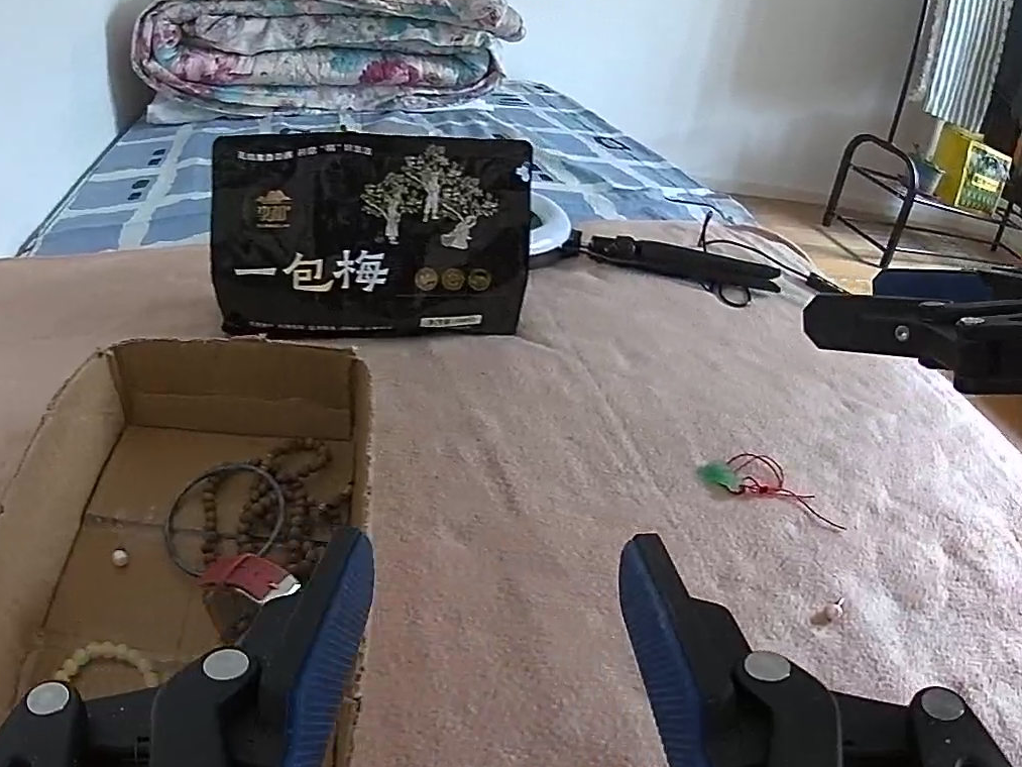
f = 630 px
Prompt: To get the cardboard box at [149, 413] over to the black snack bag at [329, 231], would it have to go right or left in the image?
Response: right

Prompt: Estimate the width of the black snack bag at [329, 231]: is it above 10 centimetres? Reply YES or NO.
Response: YES

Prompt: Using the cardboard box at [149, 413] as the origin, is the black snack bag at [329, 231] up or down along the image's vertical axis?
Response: up

